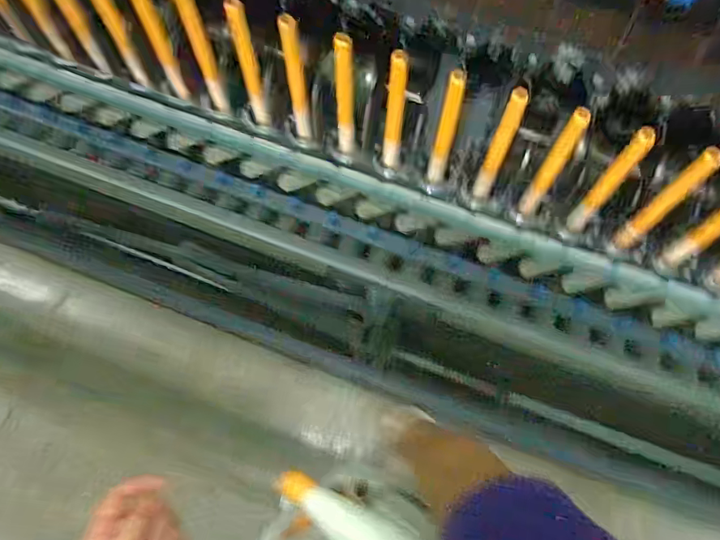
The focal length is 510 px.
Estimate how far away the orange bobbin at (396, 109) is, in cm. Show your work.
Opposite edges: (400, 49), (388, 168)
True size ≈ 15.4 cm
Size in pixels = √((400 − 388)² + (168 − 49)²) = 120 px
Depth = focal length × true size / size in pixels = 510 × 15.4 / 120 = 65.5 cm
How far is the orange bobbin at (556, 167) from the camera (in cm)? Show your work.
Opposite edges: (587, 109), (521, 216)
True size ≈ 15.5 cm
Size in pixels = √((587 − 521)² + (216 − 109)²) = 126 px
Depth = focal length × true size / size in pixels = 510 × 15.5 / 126 = 62.7 cm
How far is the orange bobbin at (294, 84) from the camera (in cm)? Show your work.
Opposite edges: (285, 13), (306, 141)
True size ≈ 17.0 cm
Size in pixels = √((306 − 285)² + (141 − 13)²) = 130 px
Depth = focal length × true size / size in pixels = 510 × 17.0 / 130 = 66.7 cm
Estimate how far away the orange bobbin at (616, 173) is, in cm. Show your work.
Opposite edges: (653, 128), (569, 232)
True size ≈ 16.3 cm
Size in pixels = √((653 − 569)² + (232 − 128)²) = 134 px
Depth = focal length × true size / size in pixels = 510 × 16.3 / 134 = 62.0 cm
